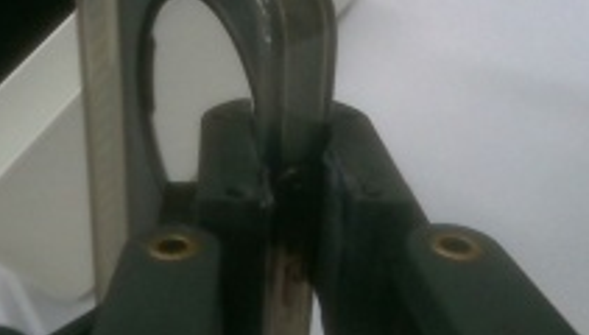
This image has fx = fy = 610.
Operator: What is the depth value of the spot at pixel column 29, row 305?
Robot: About 36.1cm
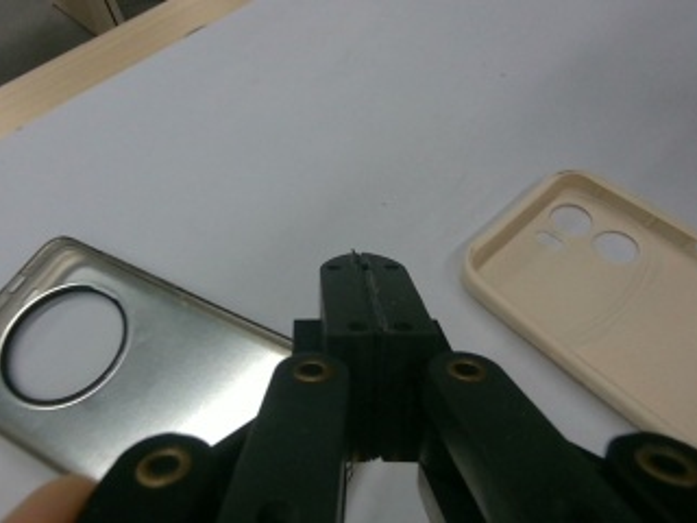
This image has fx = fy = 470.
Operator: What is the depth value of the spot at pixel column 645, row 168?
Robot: About 23.1cm
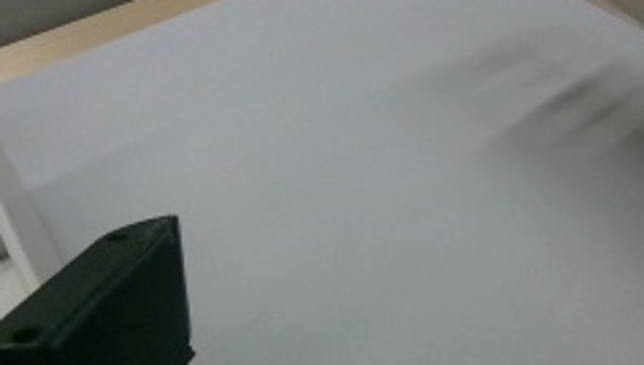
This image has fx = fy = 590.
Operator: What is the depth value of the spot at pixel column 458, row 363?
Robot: About 20.5cm
